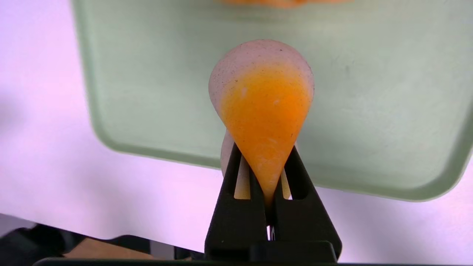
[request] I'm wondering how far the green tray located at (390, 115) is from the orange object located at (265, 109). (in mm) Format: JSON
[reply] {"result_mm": 184}
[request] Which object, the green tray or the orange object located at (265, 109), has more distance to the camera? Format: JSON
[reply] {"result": "green tray"}
